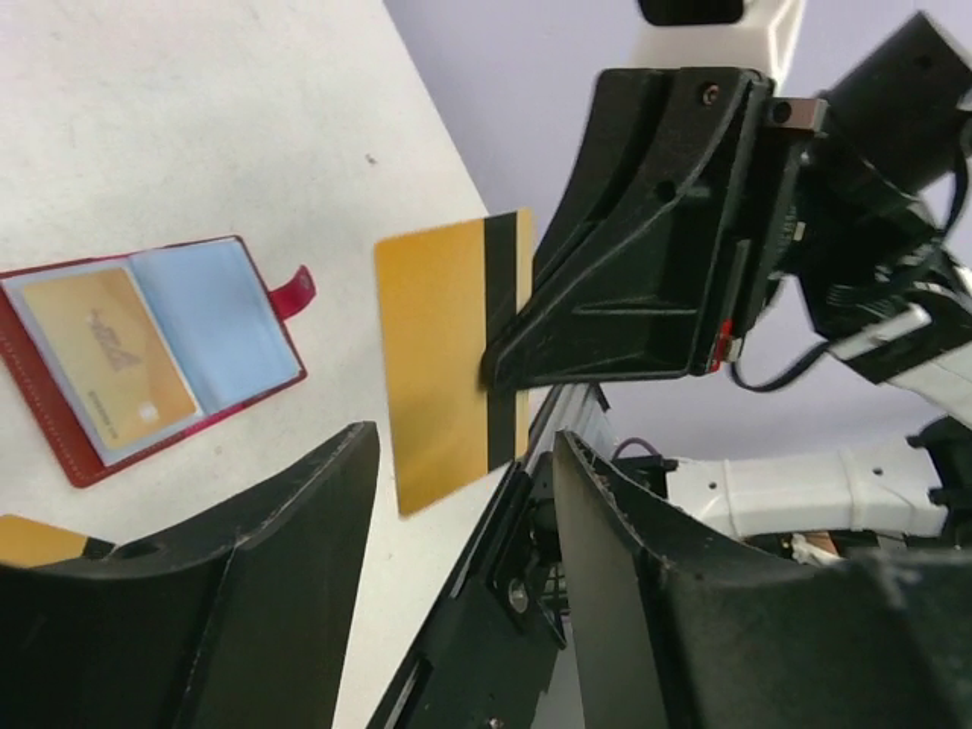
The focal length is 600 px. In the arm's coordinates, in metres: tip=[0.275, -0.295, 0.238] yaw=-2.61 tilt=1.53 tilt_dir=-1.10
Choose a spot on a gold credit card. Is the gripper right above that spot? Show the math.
Gold credit card: at (453, 284)
Where the gripper would land: (54, 575)
Error right in the picture ≈ -0.013 m, ignoring height (the point only appears right of the landing spot because of the viewpoint)
Error up in the picture ≈ 0.040 m
Picture right, in the arm's axes = (cos(yaw), sin(yaw)) = (cos(-2.61), sin(-2.61)) = (-0.862, -0.507)
Picture up, in the arm's axes = (-sin(yaw), cos(yaw)) = (0.507, -0.862)
Move = error right × picture right + error up × picture up = -0.013 × (-0.862, -0.507) + 0.040 × (0.507, -0.862) = (0.031, -0.028) m
New position = tip + move = (0.275, -0.295) + (0.031, -0.028) = (0.306, -0.323) m
Length of the move = √(0.031² + (-0.028)²) = 0.042 m
Lined up (within 0.02 m)? 0.042 ≥ 0.02, so no
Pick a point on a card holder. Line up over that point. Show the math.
Card holder: at (140, 348)
Where the gripper would land: (54, 575)
Error right in the picture ≈ -0.009 m, ignoring height (the point only appears right of the landing spot because of the viewpoint)
Error up in the picture ≈ 0.112 m
Picture right, in the arm's axes = (cos(yaw), sin(yaw)) = (cos(-2.61), sin(-2.61)) = (-0.862, -0.507)
Picture up, in the arm's axes = (-sin(yaw), cos(yaw)) = (0.507, -0.862)
Move = error right × picture right + error up × picture up = -0.009 × (-0.862, -0.507) + 0.112 × (0.507, -0.862) = (0.065, -0.092) m
New position = tip + move = (0.275, -0.295) + (0.065, -0.092) = (0.340, -0.387) m
Length of the move = √(0.065² + (-0.092)²) = 0.113 m
Already lined up (within 0.02 m)? 0.113 ≥ 0.02, so no
